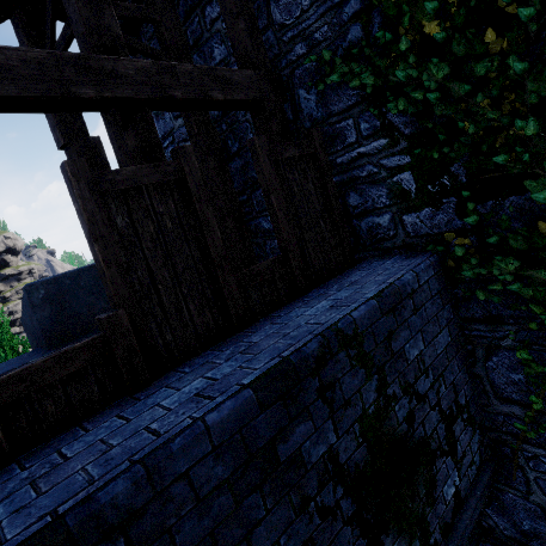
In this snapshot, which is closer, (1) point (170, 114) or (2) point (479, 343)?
(2) point (479, 343)

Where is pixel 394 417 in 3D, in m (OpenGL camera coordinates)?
(1.02, -1.23, -3.35)

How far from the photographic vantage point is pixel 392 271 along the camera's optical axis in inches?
158

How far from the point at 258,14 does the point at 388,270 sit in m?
3.80

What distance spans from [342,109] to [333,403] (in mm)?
3452

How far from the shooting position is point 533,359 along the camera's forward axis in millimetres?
4004

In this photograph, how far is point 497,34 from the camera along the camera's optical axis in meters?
3.38

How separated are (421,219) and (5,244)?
87.9m

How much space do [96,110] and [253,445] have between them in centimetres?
307

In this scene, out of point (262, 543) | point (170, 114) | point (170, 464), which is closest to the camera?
point (170, 464)

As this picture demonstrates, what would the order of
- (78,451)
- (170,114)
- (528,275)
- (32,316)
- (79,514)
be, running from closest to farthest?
(79,514)
(78,451)
(528,275)
(32,316)
(170,114)

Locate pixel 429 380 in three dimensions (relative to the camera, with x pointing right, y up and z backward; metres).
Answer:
(1.49, -1.04, -3.84)

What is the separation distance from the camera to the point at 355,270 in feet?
15.0

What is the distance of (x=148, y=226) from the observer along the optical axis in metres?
2.97

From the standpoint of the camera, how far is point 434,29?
3.62 metres

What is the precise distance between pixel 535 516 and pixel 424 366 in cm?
254

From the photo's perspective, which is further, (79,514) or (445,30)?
(445,30)

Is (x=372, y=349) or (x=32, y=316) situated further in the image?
(x=32, y=316)

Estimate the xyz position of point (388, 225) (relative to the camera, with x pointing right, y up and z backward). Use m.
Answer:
(1.37, 0.57, -4.71)

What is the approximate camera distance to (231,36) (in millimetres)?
4776

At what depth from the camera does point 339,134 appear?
4.79 metres

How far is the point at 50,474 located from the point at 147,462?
560mm

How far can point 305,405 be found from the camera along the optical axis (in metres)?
2.60
